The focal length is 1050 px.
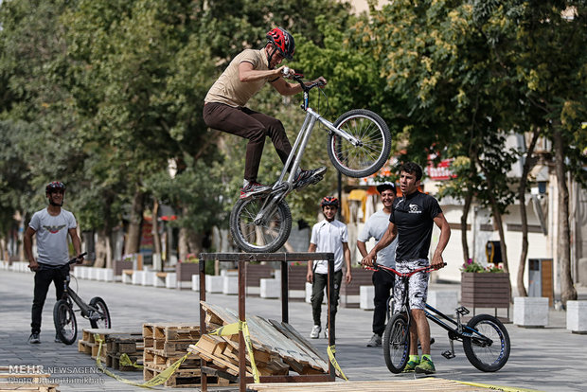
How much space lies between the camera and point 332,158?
9.35 meters

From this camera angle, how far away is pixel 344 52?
28.2 meters

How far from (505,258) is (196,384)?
16.1 meters

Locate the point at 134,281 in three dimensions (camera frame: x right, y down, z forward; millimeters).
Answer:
(-5899, 3187, 39062)

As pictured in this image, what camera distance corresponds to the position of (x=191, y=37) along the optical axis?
130 feet

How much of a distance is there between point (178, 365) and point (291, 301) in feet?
52.5

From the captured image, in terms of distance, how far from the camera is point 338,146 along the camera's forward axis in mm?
9383

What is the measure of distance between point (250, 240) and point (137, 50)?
99.4 feet

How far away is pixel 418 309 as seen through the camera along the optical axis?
10492mm

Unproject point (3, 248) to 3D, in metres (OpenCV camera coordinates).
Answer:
(-21.97, 3.98, 79.50)

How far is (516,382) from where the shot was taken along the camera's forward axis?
1014cm

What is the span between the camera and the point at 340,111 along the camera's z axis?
2706cm

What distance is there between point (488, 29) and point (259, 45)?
1928 cm

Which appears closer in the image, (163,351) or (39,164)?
(163,351)

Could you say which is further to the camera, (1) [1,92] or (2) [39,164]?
(1) [1,92]

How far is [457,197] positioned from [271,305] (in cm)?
524

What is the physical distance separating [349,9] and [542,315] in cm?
2484

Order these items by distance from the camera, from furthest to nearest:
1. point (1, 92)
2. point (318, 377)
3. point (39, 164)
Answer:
point (1, 92) > point (39, 164) > point (318, 377)

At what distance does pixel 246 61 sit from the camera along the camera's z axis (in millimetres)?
9148

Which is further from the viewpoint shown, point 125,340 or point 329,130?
point 125,340

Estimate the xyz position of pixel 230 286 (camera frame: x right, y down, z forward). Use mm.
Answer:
(-1806, 2594, 30125)

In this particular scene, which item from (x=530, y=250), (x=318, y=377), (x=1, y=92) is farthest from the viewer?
(x=1, y=92)

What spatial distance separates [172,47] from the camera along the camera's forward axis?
40250mm
